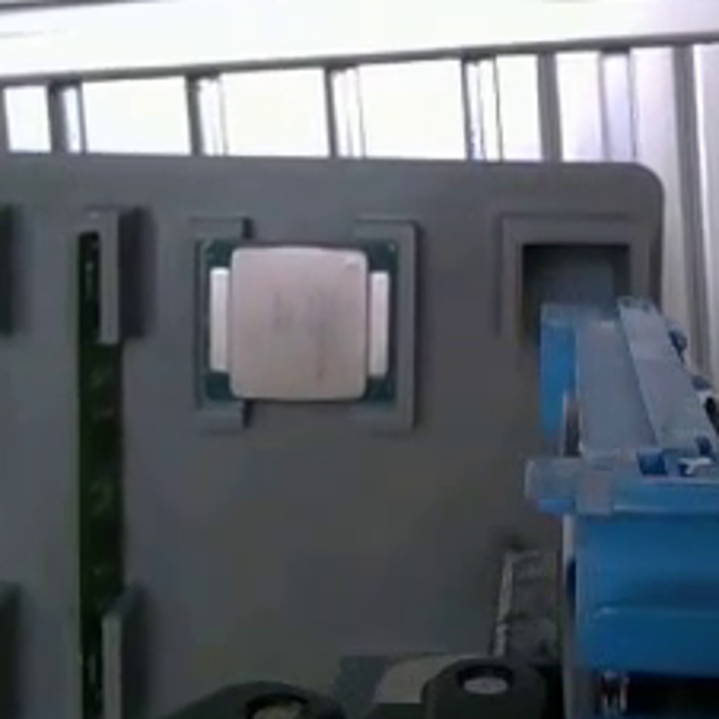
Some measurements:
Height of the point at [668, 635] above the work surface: 26.4 centimeters
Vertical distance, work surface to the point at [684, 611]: 26.2 centimeters
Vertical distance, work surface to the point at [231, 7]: 0.0 centimeters
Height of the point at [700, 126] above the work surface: 0.0 centimeters
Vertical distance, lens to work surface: 36.4 centimeters
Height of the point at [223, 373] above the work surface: 1.8 centimeters
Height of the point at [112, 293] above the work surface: 2.9 centimeters
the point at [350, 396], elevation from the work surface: 1.9 centimeters
